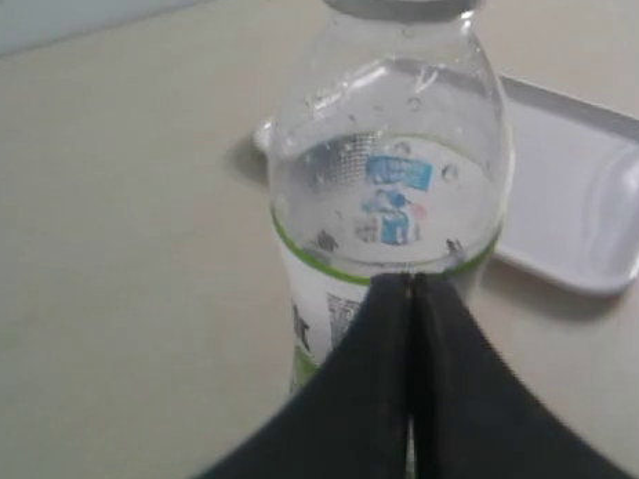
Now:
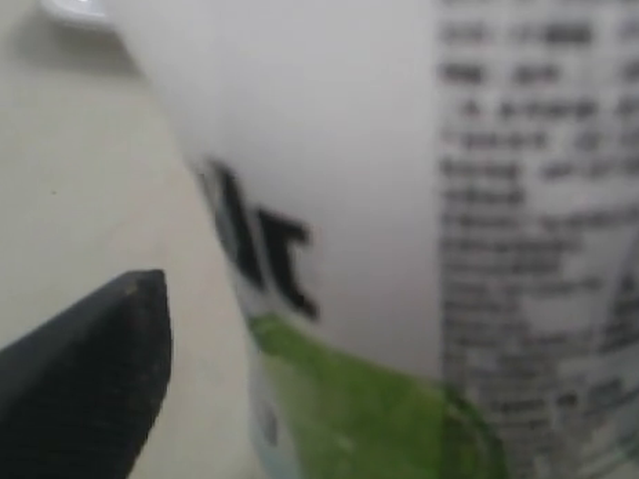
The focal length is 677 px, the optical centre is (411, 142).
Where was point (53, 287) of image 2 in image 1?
[222, 309]
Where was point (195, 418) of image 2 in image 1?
[268, 393]
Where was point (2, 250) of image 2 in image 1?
[203, 283]
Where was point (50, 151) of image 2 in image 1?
[237, 233]
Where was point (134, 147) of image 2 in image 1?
[278, 243]
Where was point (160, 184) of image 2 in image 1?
[285, 269]
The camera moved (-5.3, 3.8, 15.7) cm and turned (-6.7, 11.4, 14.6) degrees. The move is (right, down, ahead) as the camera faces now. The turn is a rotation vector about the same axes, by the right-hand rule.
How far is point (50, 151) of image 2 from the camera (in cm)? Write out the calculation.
Match in image 1: (237, 233)
Lens distortion: small
With the camera's turn undone = (237, 233) rotated by (6.7, -11.4, -14.6) degrees = (109, 218)
Disparity in y = 218 − 151 = 67 px
Pixels from centre = 218 − 142 = 76 px
Depth = (focal length × move down − pixels from centre × move ahead) ÷ disparity = (677 × 3.8 − 76 × 15.7) ÷ 67 = (2572.6 − 1193.2) ÷ 67 = 1379.4 ÷ 67 = 20.6 cm
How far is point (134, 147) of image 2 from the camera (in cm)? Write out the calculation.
Match in image 1: (278, 243)
Lens distortion: small
With the camera's turn undone = (278, 243) rotated by (6.7, -11.4, -14.6) degrees = (156, 216)
Disparity in y = 216 − 147 = 69 px
Pixels from centre = 216 − 142 = 74 px
Depth = (focal length × move down − pixels from centre × move ahead) ÷ disparity = (677 × 3.8 − 74 × 15.7) ÷ 69 = (2572.6 − 1161.8) ÷ 69 = 1410.8 ÷ 69 = 20.4 cm
